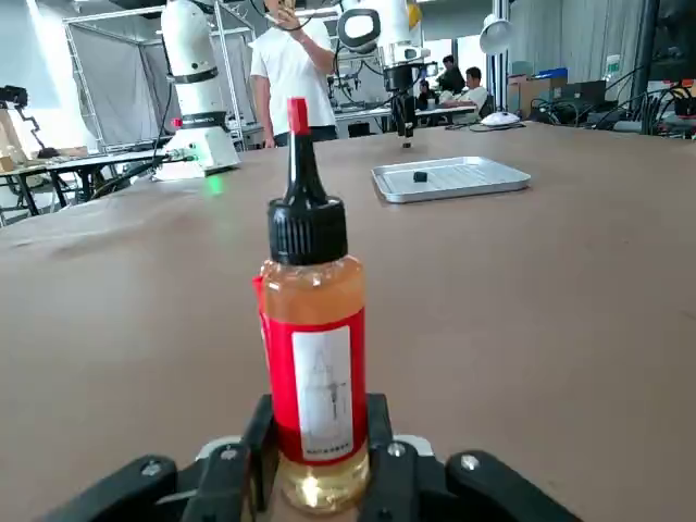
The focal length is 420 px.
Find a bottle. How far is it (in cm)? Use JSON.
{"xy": [310, 285], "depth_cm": 11.2}
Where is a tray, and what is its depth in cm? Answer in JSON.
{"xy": [470, 174], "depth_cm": 66.1}
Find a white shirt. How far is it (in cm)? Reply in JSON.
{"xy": [281, 60], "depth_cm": 230.9}
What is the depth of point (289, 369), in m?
0.119
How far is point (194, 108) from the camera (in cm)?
105.1
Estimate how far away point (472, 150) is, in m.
0.944
